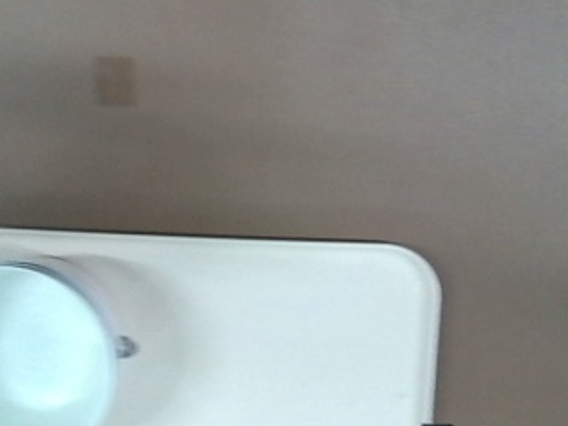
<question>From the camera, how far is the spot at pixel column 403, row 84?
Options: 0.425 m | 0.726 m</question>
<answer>0.425 m</answer>
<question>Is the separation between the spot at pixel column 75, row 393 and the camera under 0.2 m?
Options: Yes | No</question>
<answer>No</answer>
